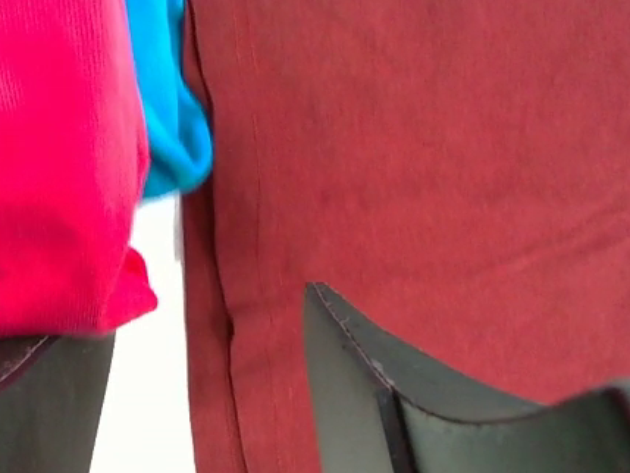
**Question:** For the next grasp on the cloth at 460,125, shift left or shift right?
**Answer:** Right

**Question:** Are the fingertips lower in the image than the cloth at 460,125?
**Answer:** Yes

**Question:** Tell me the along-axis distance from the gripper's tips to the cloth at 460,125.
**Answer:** About 72 mm

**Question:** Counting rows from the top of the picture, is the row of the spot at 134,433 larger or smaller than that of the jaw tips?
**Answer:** Larger

